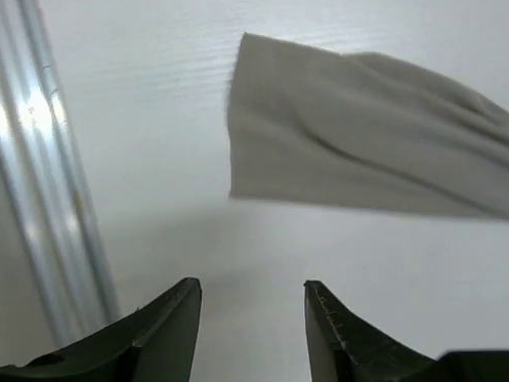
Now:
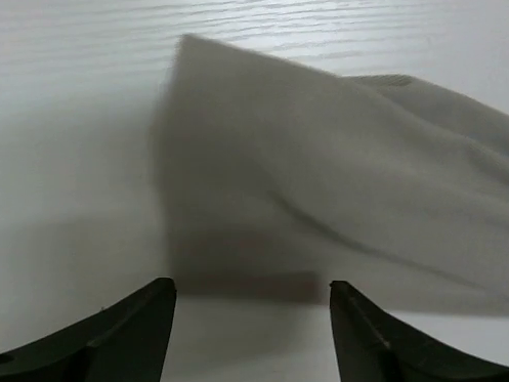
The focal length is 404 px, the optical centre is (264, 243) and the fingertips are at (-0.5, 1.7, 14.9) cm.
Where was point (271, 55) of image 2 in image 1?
[299, 43]
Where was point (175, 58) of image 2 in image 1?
[238, 49]
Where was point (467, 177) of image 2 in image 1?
[420, 114]
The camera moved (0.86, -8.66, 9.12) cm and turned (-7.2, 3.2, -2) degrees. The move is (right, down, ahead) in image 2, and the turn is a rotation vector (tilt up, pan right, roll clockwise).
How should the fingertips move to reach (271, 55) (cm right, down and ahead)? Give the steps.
In image 1: (299, 43)
Lens distortion: small
Without the rotation = (299, 43) rotated by (7.2, -3.2, 2) degrees = (286, -23)
Parallax in y = -23 - 55 = -78 px
Pixels from centre = -23 - 243 = -266 px
Depth = (focal length * move down - pixels from centre * move ahead) / parallax = (404 * (-8.66) - (-266) * 9.12) / (-78) = (-3498.64 - (-2425.92)) / (-78) = -1072.72 / (-78) = 13.8 cm
Right of the camera = (x - centre x) * depth / focal length = (271 - 264) * 13.8 / 404 = 0.2 cm
Down from the camera = (y - centre y) * depth / focal length = (55 - 243) * 13.8 / 404 = -6.4 cm
From the fingertips = (right, down, depth) - fingertips = (0.2, -6.4, 13.8) - (-0.5, 1.7, 14.9) = (0.7, -8.1, -1.1) cm
Between the fingers? no
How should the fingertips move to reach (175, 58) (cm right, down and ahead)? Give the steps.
In image 1: (238, 49)
Lens distortion: small
Without the rotation = (238, 49) rotated by (7.2, -3.2, 2) degrees = (221, -20)
Parallax in y = -20 - 58 = -78 px
Pixels from centre = -20 - 243 = -263 px
Depth = (focal length * move down - pixels from centre * move ahead) / parallax = (404 * (-8.66) - (-263) * 9.12) / (-78) = (-3498.64 - (-2398.56)) / (-78) = -1100.08 / (-78) = 14.1 cm
Right of the camera = (x - centre x) * depth / focal length = (175 - 264) * 14.1 / 404 = -3.1 cm
Down from the camera = (y - centre y) * depth / focal length = (58 - 243) * 14.1 / 404 = -6.5 cm
From the fingertips = (right, down, depth) - fingertips = (-3.1, -6.5, 14.1) - (-0.5, 1.7, 14.9) = (-2.6, -8.2, -0.8) cm
Between the fingers? no
